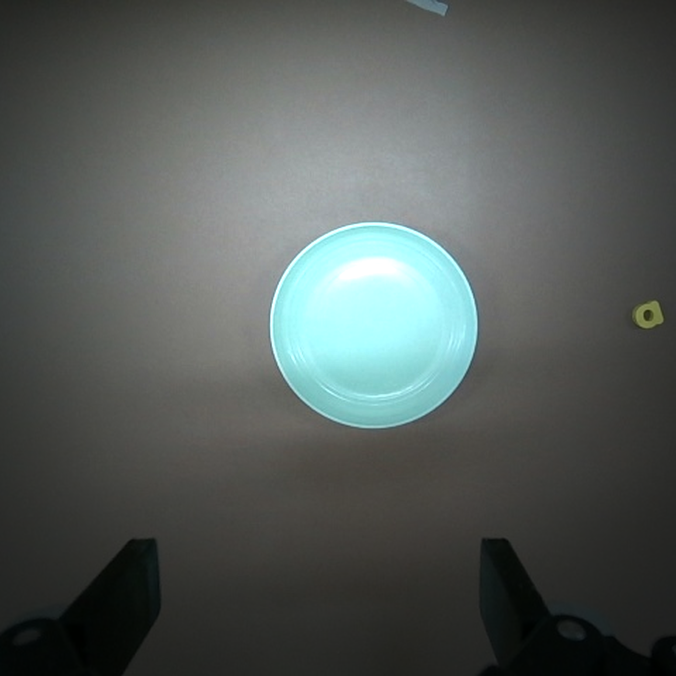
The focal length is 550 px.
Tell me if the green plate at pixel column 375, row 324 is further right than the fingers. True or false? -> true
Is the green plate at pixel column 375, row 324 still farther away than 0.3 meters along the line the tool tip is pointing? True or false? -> true
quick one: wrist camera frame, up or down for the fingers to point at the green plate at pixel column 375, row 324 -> up
